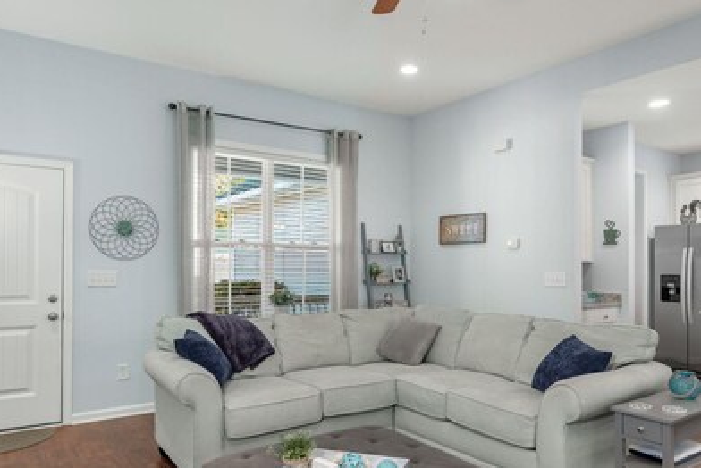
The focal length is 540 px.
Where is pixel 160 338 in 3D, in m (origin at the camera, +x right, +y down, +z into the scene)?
(-1.31, 0.74, 3.84)

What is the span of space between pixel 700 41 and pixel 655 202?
135 inches

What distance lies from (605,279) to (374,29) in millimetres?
3527

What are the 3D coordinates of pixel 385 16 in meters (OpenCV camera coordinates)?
(0.25, -1.47, 3.78)

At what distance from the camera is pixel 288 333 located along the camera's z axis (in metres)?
4.02

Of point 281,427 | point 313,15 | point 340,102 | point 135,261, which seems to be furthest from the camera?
point 340,102

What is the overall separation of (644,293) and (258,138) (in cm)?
471

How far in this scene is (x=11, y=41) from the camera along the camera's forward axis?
4268 millimetres

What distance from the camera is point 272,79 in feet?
16.8

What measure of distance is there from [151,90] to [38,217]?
4.49 ft

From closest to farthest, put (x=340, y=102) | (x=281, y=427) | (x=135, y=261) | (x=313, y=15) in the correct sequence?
(x=281, y=427) → (x=313, y=15) → (x=135, y=261) → (x=340, y=102)

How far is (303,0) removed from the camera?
142 inches

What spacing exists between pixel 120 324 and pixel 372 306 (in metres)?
2.43

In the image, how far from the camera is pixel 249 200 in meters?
5.24

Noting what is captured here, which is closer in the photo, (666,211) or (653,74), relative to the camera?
(653,74)

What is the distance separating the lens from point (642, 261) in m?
6.17

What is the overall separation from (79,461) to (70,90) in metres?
2.78

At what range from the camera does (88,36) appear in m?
4.31

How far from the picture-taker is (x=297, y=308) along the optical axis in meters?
5.39

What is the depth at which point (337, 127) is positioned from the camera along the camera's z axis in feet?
18.9

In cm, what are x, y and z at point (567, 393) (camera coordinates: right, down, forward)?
(104, 76, 248)

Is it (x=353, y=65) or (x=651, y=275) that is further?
(x=651, y=275)

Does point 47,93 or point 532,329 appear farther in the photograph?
point 47,93
